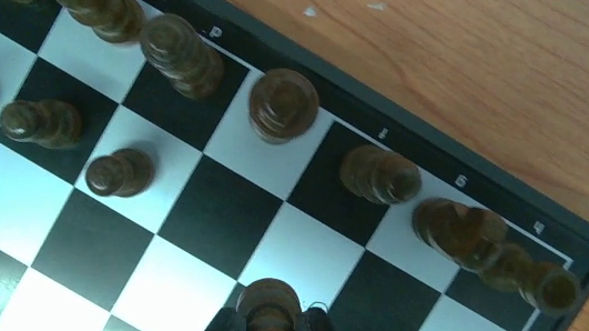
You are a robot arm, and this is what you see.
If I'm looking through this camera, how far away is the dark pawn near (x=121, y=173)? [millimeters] 120
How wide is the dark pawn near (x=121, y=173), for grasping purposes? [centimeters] 1.3
